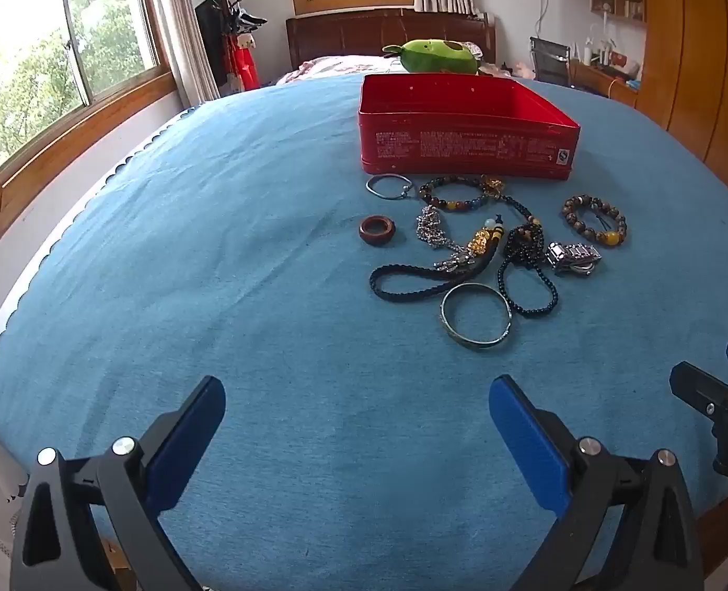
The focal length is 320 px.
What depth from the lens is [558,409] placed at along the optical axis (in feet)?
0.499

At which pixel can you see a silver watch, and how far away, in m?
(573, 258), 0.209 m

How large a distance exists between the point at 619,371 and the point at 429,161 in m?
0.258

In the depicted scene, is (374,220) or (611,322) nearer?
(611,322)

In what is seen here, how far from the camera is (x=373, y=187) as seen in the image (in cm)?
30.2

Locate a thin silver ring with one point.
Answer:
(389, 187)

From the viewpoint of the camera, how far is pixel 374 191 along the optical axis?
292mm

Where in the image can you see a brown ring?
[377,231]

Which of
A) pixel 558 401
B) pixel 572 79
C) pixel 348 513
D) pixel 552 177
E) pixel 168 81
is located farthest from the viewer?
pixel 572 79

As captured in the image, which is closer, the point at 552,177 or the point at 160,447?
the point at 160,447

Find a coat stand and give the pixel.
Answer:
(231, 27)

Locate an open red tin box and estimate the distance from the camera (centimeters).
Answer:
[466, 145], 28.7 centimeters

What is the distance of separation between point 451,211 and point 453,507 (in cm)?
23.0

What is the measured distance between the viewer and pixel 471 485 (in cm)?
13.4

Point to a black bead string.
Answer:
[526, 283]

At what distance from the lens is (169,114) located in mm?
1430

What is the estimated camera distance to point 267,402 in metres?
0.171

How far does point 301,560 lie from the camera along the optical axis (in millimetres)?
114

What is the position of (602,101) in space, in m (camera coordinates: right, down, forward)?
(0.692, -0.557, 0.600)

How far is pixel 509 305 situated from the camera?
20.1cm

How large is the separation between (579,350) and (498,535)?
4.95 inches

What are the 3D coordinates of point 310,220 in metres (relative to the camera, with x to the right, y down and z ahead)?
(-0.047, -0.066, 0.273)

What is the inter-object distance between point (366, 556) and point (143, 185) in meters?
0.526
